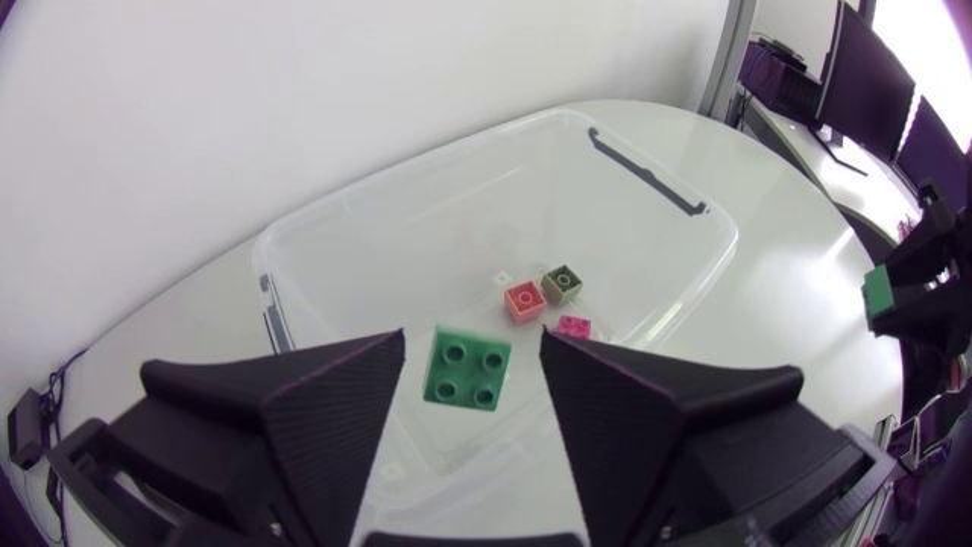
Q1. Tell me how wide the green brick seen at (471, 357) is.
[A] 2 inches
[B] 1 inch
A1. B

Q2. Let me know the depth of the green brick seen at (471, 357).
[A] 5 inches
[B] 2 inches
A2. A

